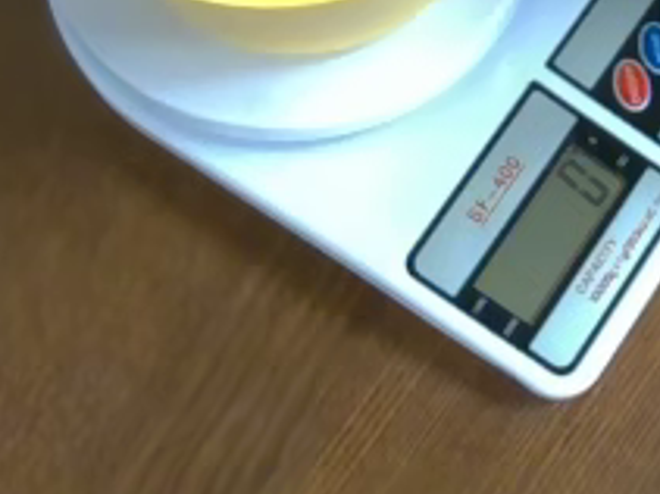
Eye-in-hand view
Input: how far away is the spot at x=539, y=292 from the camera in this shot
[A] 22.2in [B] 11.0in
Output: [B] 11.0in
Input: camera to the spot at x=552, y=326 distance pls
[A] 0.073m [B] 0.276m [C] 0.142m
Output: [B] 0.276m
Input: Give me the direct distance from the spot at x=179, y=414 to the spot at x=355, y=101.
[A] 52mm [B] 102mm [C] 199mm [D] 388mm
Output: [B] 102mm
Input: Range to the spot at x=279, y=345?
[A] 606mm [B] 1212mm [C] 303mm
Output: [C] 303mm
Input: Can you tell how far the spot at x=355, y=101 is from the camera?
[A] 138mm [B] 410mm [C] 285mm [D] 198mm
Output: [C] 285mm
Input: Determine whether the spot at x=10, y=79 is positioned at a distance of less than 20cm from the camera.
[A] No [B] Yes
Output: [A] No
